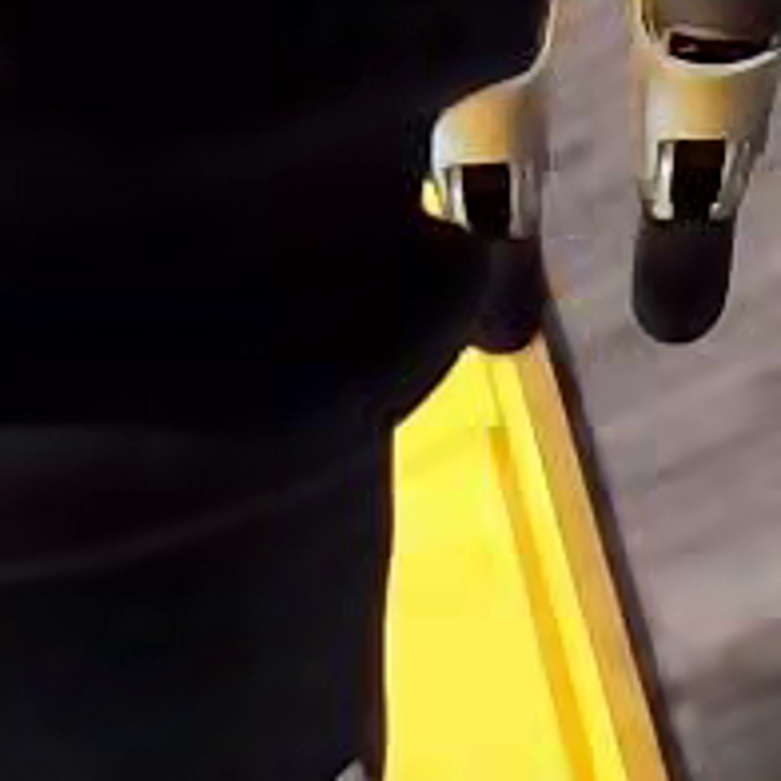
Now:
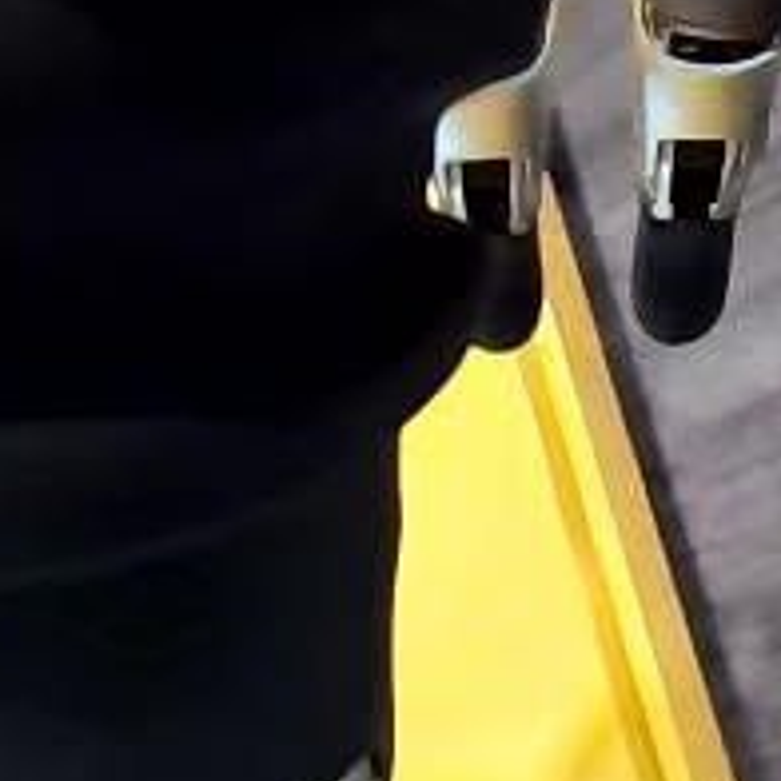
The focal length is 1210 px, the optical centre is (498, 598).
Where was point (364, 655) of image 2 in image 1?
on the gripper
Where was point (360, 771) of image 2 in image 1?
on the gripper
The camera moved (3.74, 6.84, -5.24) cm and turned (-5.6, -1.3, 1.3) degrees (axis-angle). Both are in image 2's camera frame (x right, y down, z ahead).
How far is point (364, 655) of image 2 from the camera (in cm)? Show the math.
Match in image 1: it moves with the camera, so can't triangulate
Estimated depth: about 6.1 cm
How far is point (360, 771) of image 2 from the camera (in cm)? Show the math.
Match in image 1: it moves with the camera, so can't triangulate
Estimated depth: about 6.4 cm
